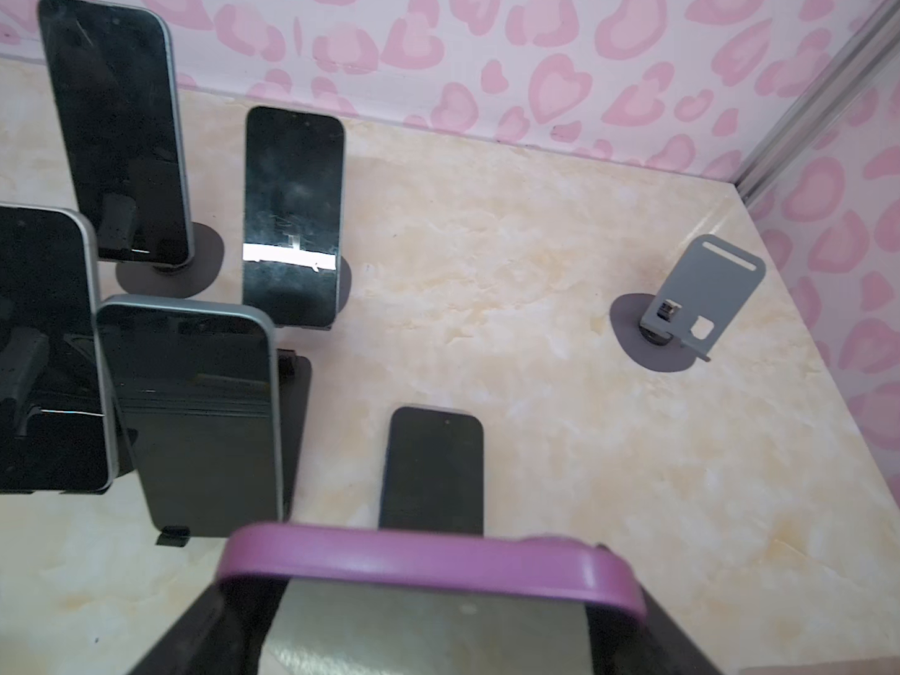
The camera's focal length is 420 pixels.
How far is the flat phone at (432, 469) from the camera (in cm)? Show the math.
Physical size: about 7.1 cm
Endpoints: (384, 466), (483, 474)
Apparent size = sqrt((483 - 384)^2 + (474 - 466)^2) = 99 px
Depth = focal length * physical size / apparent size = 420 * 7.1 / 99 = 30.1 cm
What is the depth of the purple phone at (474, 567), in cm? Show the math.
Physical size: about 6.8 cm
Endpoints: (226, 544), (636, 583)
Apparent size = sqrt((636 - 226)^2 + (583 - 544)^2) = 412 px
Depth = focal length * physical size / apparent size = 420 * 6.8 / 412 = 6.9 cm
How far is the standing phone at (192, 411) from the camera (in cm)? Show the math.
Physical size: about 7.8 cm
Endpoints: (124, 428), (279, 390)
Apparent size = sqrt((279 - 124)^2 + (428 - 390)^2) = 160 px
Depth = focal length * physical size / apparent size = 420 * 7.8 / 160 = 20.5 cm
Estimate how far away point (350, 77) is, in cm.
49.8
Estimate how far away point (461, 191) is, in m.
0.463
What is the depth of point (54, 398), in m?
0.220
